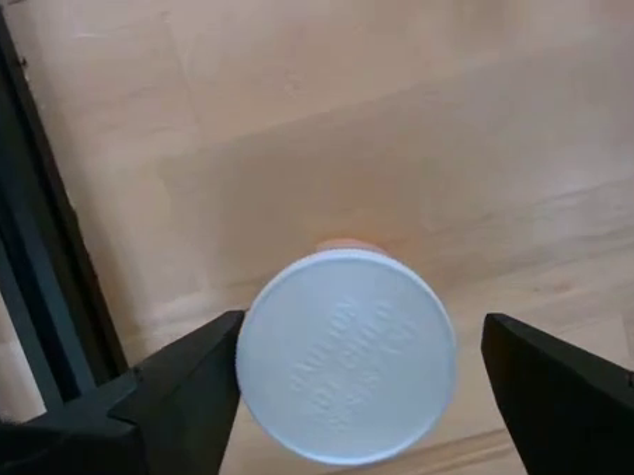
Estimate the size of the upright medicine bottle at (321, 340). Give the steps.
Real size ~ 4.4 cm
Opposite edges: (257, 298), (438, 418)
Apparent size = sqrt((438 - 257)**2 + (418 - 298)**2) = 217 px
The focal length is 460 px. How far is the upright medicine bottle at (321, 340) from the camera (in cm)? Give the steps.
Depth = focal length * real size / apparent size = 460 * 4.4 / 217 = 9.3 cm
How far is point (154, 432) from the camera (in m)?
0.060
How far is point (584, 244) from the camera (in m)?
0.162
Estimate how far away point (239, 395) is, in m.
0.097
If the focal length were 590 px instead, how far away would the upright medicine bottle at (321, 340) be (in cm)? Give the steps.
Depth = focal length * real size / apparent size = 590 * 4.4 / 217 = 12.0 cm
